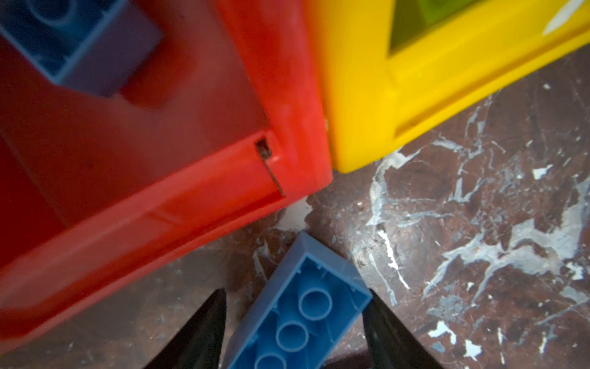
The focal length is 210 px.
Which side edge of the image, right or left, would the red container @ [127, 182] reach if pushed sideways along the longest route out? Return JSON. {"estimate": "right"}
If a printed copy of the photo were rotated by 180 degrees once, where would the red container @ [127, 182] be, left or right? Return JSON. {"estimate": "right"}
